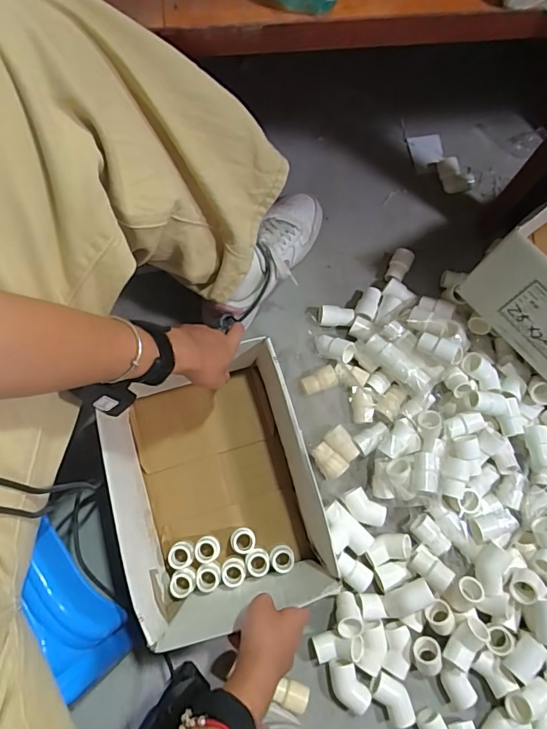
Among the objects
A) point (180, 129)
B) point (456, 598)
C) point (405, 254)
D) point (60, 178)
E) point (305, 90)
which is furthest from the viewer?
point (305, 90)

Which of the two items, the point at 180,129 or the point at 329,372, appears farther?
the point at 329,372

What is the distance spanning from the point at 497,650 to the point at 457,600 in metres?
0.071

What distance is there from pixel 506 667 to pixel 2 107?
746mm

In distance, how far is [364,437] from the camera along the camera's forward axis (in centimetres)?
65.4

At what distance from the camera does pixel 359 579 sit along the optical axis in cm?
60.6

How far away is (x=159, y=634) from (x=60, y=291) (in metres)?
0.379

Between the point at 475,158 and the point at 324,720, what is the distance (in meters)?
0.871

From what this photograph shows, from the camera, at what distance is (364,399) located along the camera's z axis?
2.024 ft

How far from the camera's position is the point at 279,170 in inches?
20.24

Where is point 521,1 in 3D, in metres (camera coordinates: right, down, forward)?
(0.223, -0.327, 0.422)

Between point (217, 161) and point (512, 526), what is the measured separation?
1.853 ft

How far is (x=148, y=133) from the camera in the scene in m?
0.390

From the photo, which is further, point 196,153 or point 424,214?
point 424,214

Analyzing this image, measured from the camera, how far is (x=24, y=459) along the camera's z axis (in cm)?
36.6

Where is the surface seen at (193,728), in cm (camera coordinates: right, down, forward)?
(-6.0, 27.1, 34.9)

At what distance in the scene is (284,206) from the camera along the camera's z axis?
2.314ft

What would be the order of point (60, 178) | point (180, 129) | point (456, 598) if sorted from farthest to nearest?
1. point (456, 598)
2. point (180, 129)
3. point (60, 178)

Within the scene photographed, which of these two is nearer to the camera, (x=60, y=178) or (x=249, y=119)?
(x=60, y=178)

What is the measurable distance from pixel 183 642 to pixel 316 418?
31.6cm

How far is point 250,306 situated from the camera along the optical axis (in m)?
0.631

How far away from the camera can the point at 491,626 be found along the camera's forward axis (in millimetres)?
588

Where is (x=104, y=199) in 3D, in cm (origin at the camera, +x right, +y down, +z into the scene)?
(-12.5, -12.2, 34.6)
